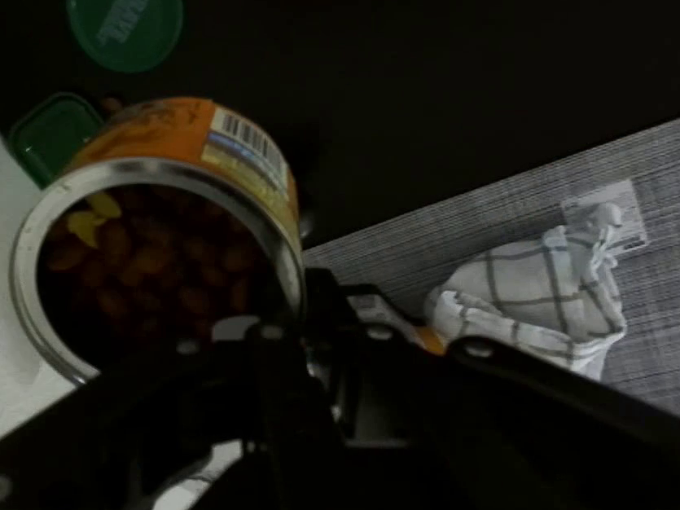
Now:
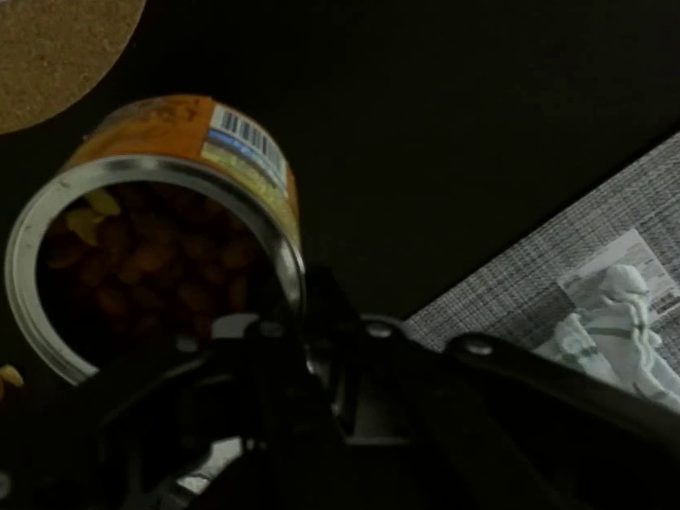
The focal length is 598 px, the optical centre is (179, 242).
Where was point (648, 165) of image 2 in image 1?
[655, 135]
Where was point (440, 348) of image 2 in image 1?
[461, 228]
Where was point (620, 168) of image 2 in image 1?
[635, 133]
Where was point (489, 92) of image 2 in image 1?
[563, 50]
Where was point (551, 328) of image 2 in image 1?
[540, 233]
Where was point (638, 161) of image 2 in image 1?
[649, 131]
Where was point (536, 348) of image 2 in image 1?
[528, 247]
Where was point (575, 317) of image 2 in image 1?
[562, 228]
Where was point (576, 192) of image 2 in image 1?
[598, 142]
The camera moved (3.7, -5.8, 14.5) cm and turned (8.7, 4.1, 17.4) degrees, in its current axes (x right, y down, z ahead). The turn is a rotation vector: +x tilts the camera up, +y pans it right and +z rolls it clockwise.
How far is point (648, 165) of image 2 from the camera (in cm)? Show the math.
Same point in image 1: (655, 135)
Lens distortion: small
Corrected for the turn = (655, 135) rotated by (-8.7, -4.1, -17.4) degrees = (541, 109)
Disparity in x = 541 - 648 = -107 px
Pixels from centre = 541 - 179 = 362 px
Depth = (focal length × move right - pixels from centre × move ahead) / disparity = (598 × 3.7 - 362 × 14.5) / (-107) = (2212.6 - 5249) / (-107) = -3036.4 / (-107) = 28.4 cm
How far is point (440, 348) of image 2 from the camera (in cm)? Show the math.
Same point in image 1: (461, 228)
Lens distortion: small
Corrected for the turn = (461, 228) rotated by (-8.7, -4.1, -17.4) degrees = (407, 242)
Disparity in y = 242 - 348 = -106 px
Pixels from centre = 242 - 242 = 0 px
Depth = (focal length × move down - pixels from centre × move ahead) / disparity = (598 × (-5.8) - 0 × 14.5) / (-106) = (-3468.4 - 0) / (-106) = -3468.4 / (-106) = 32.7 cm
